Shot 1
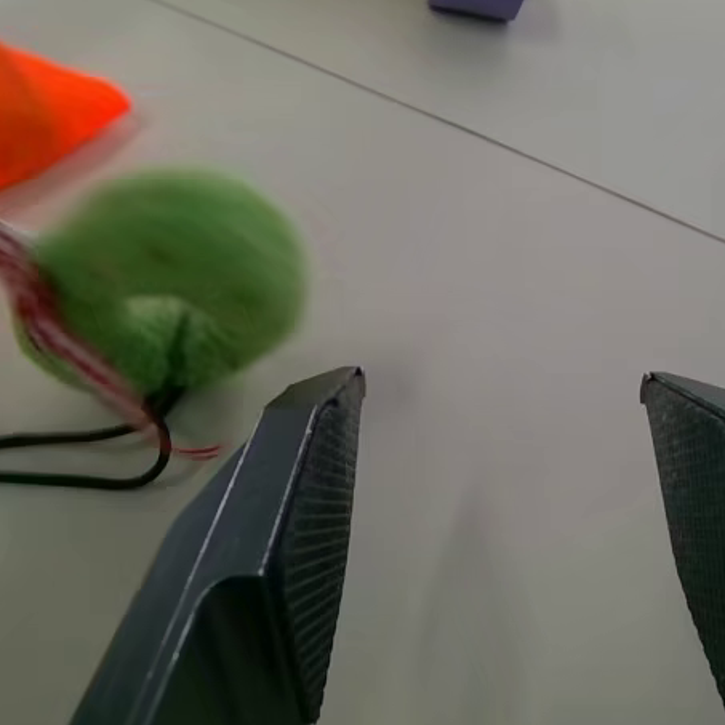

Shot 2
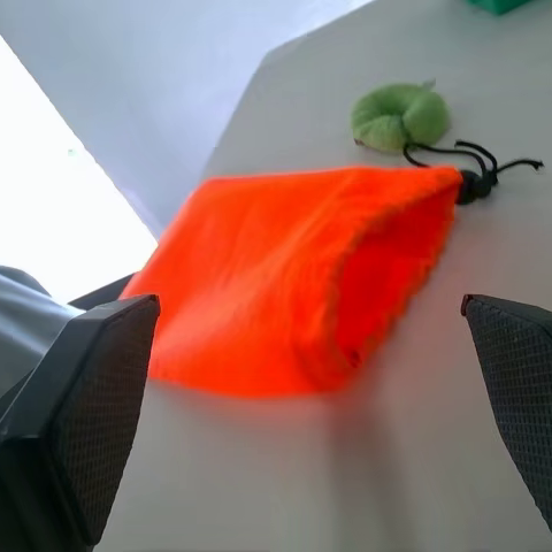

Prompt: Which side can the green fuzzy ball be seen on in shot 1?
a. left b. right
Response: a.

